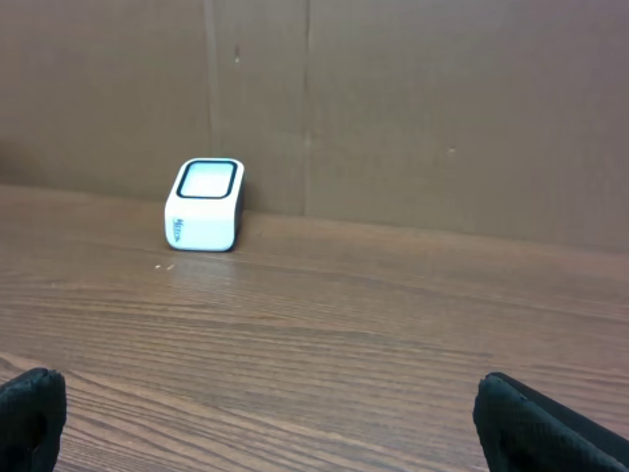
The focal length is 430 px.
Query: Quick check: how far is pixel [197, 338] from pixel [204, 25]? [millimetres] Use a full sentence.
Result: Pixel [204, 25] lies at a distance from pixel [197, 338] of about 428 mm.
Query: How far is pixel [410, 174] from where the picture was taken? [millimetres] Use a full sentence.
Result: Relative to the camera, pixel [410, 174] sits at a depth of 602 mm.
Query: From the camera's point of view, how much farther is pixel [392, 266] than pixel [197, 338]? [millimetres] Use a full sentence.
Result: The camera's distance to pixel [392, 266] is greater than its distance to pixel [197, 338] by 138 mm.
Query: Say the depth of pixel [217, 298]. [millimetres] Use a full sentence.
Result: The depth of pixel [217, 298] is 449 mm.
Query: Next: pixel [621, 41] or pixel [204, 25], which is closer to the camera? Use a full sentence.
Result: From the camera's viewpoint, the closer of pixel [621, 41] and pixel [204, 25] is pixel [621, 41].
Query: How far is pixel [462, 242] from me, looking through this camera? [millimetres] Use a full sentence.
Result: Pixel [462, 242] is at a depth of 592 mm.
